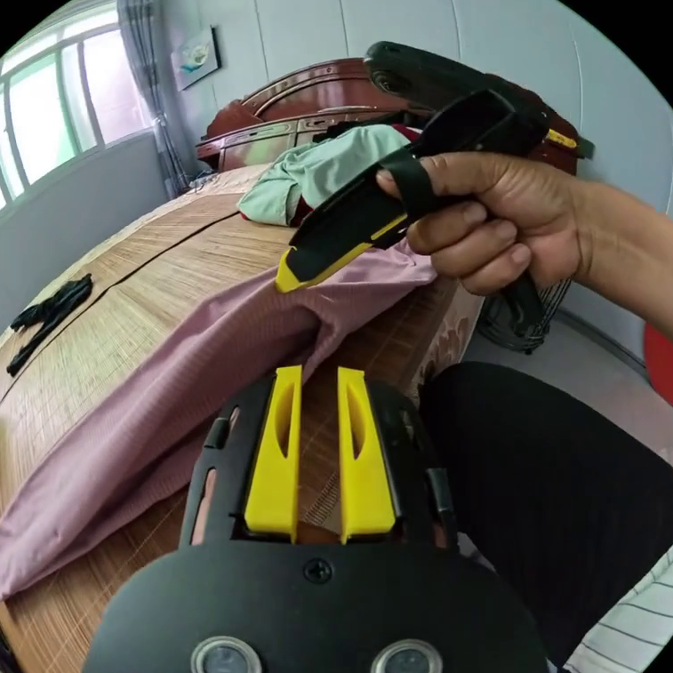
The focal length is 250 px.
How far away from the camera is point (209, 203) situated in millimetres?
1058

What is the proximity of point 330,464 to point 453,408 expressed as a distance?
15.2cm

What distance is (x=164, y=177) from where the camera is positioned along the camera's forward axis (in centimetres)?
185.0

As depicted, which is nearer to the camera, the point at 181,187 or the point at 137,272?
the point at 137,272

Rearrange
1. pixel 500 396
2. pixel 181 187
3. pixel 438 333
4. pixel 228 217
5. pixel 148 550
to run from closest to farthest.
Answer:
1. pixel 148 550
2. pixel 500 396
3. pixel 438 333
4. pixel 228 217
5. pixel 181 187

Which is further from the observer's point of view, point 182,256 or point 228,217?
point 228,217

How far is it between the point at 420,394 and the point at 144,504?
1.084 ft

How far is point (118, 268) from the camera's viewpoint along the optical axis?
65.1 centimetres

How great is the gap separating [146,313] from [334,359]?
1.350 feet

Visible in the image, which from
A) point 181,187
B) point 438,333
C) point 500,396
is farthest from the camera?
point 181,187

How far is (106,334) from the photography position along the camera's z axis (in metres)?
0.391

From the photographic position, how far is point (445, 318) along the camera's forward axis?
0.344 meters

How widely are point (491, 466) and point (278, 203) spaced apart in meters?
0.687

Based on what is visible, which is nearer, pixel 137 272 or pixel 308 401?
pixel 308 401

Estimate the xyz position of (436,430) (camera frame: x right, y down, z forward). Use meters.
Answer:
(0.115, 0.103, 0.258)

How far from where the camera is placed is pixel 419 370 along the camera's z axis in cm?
28.3

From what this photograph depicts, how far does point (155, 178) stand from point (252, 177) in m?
1.450

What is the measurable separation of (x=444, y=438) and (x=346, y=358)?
0.474 feet

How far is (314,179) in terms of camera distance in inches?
19.04

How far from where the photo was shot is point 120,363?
12.84 inches

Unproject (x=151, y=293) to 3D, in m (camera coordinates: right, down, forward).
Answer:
(-0.415, -0.113, 0.474)

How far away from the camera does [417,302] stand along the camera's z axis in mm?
358

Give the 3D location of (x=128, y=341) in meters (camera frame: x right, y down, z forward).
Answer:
(-0.381, -0.005, 0.364)
